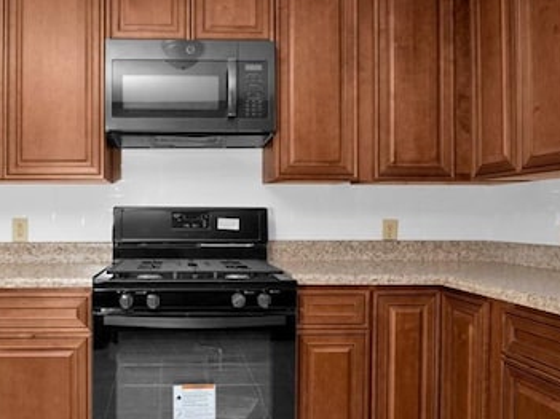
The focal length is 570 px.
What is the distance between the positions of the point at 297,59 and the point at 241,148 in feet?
1.72

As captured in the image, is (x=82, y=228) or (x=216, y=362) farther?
(x=82, y=228)

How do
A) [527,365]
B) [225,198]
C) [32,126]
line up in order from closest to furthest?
[527,365] < [32,126] < [225,198]

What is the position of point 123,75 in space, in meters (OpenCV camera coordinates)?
(-0.66, -0.57, 2.37)

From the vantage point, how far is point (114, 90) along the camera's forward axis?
2.36 m

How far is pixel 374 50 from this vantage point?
2661 millimetres

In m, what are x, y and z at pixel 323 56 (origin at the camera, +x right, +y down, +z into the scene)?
(0.18, -0.68, 2.61)

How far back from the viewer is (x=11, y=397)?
2.04m

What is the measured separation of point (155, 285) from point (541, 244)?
67.8 inches

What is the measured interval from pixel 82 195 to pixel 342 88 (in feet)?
4.34

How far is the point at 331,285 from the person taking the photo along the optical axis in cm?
230

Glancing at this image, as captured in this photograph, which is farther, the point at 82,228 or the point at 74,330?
the point at 82,228

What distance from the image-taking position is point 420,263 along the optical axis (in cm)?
295

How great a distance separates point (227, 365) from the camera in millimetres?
2131

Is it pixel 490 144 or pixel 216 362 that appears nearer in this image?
pixel 216 362

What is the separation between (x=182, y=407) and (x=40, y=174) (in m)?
1.15

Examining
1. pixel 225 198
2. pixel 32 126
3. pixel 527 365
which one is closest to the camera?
pixel 527 365

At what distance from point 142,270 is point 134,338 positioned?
1.08 ft

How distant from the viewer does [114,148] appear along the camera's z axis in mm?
2604

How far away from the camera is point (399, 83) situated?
2.68 m

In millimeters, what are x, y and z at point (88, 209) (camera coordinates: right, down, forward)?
(-941, -1, 2709)

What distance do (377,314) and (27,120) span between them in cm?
167

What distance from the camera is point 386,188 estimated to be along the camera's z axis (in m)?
3.01
